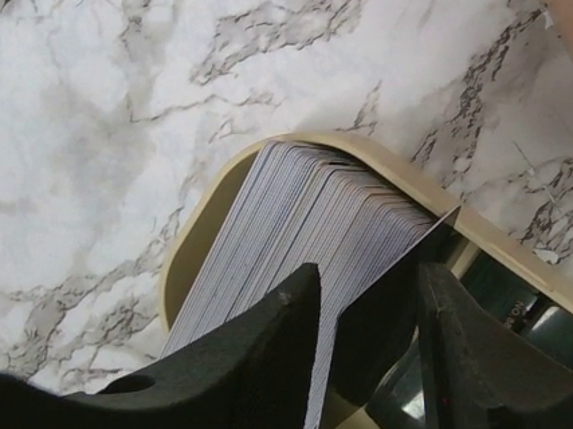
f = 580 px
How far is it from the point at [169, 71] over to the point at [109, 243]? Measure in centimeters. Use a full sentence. The segment joining the point at [169, 71] and the point at [109, 243] has a length of 7.8 centimeters.
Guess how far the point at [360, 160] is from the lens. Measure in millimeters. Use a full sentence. The camera is separated from the point at [360, 160] by 184 millimeters.
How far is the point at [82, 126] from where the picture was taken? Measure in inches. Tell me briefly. The point at [82, 126] is at a depth of 10.2 inches.
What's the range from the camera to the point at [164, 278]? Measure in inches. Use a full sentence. The distance between the lens and the point at [164, 278] is 8.2 inches.
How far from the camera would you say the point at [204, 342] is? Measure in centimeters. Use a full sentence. Relative to the camera, the point at [204, 342] sits at a depth of 9.8 centimeters.
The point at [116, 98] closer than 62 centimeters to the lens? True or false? True
